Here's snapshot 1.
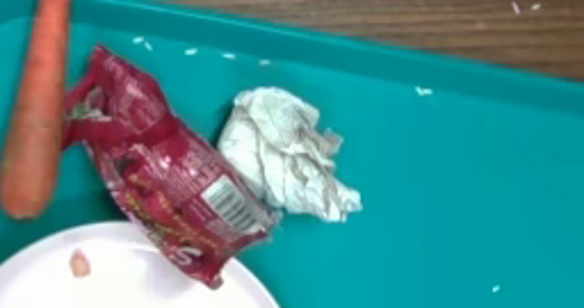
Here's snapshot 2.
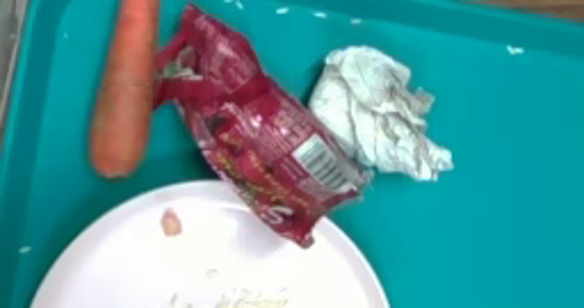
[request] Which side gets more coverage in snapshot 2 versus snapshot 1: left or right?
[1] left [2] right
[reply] 1
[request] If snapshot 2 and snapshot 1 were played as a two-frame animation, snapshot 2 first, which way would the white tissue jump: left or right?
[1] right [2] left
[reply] 2
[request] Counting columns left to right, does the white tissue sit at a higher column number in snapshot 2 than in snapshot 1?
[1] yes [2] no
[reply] 1
